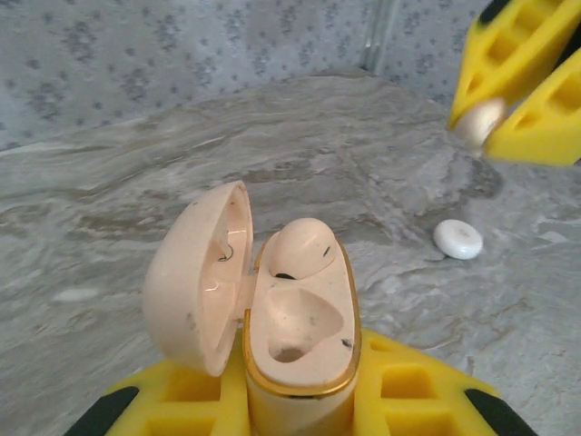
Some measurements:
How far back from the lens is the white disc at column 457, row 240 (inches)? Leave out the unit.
14.4
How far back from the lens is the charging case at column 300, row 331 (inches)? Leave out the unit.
2.8
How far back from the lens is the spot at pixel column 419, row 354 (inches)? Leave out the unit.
2.9
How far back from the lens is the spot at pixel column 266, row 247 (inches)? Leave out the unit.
3.5
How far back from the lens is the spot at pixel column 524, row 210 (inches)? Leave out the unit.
17.8
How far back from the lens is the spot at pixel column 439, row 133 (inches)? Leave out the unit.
23.1
